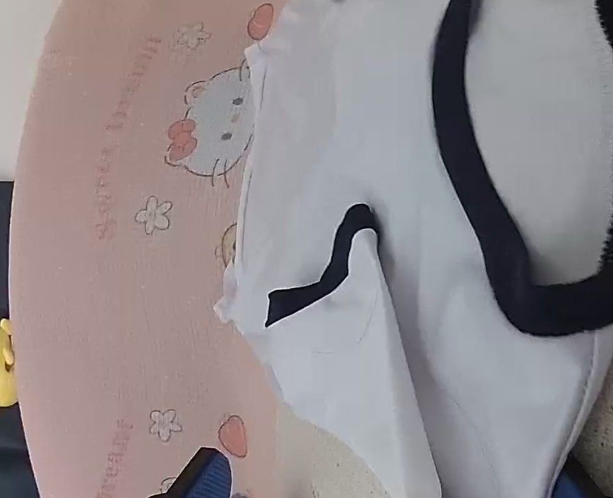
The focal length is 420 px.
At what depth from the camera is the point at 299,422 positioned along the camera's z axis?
0.321 meters

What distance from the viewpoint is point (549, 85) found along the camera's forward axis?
0.339ft

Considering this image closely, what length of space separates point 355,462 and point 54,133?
647mm

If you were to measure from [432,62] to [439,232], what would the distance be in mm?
70

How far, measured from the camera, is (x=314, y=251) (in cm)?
25.1

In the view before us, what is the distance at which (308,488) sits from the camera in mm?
297

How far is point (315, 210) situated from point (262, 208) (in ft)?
0.637

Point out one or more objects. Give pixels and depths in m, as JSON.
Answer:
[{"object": "pink sheet", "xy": [117, 210], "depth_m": 0.576}, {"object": "white navy-trimmed garment", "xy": [389, 176], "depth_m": 0.176}]

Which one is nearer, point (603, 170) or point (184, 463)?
point (603, 170)

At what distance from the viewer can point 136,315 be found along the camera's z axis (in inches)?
22.61

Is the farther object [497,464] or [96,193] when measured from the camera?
[96,193]

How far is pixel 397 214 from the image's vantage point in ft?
0.558

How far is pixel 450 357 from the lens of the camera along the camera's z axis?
138 millimetres

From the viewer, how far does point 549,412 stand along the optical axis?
9.0 cm

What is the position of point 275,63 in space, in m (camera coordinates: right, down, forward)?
(-0.043, -0.219, 0.462)

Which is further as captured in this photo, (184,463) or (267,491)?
(184,463)

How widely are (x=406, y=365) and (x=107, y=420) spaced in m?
0.586

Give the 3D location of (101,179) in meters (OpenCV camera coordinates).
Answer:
(-0.309, -0.115, 0.579)
